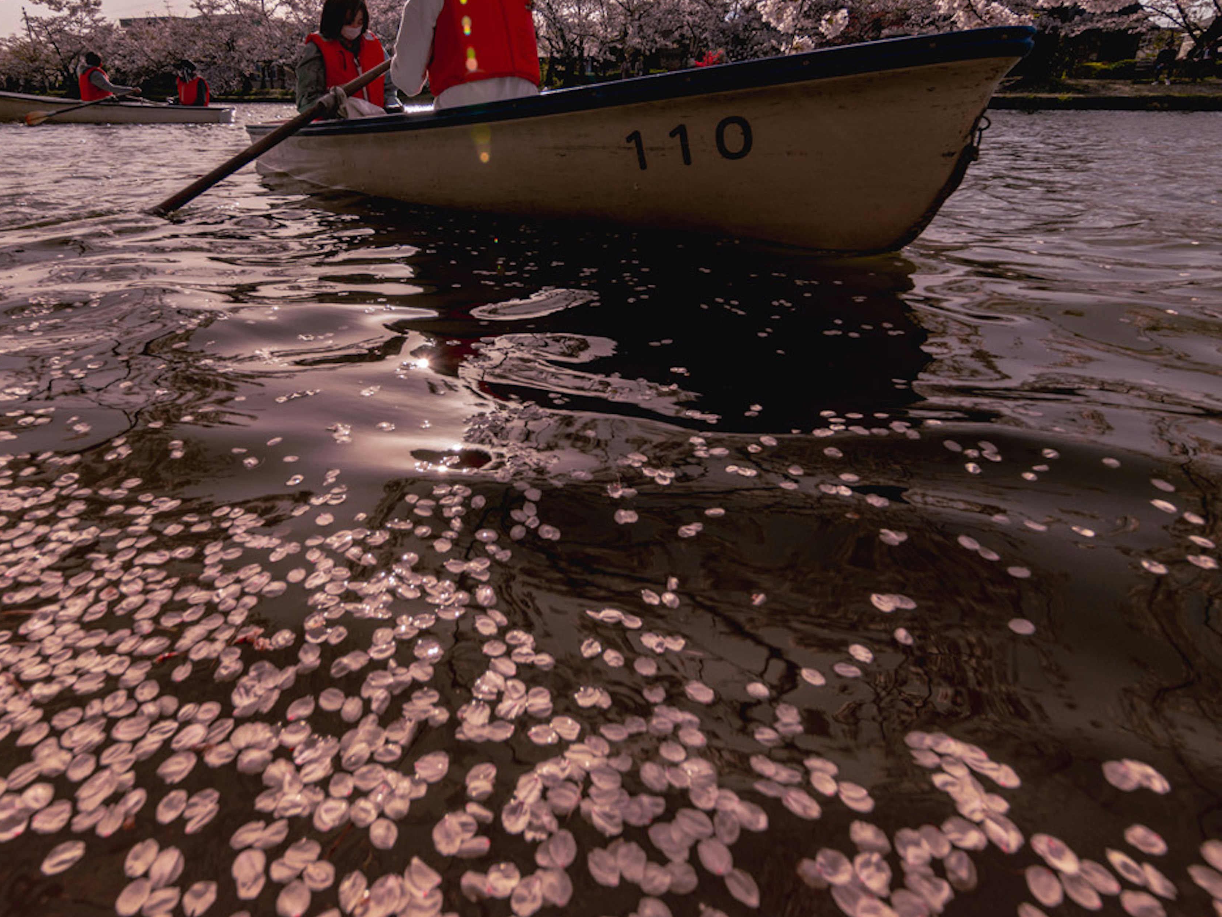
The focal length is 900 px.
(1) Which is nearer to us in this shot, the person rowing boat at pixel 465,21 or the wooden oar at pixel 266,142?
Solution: Between the person rowing boat at pixel 465,21 and the wooden oar at pixel 266,142, the one closer to the camera is the person rowing boat.
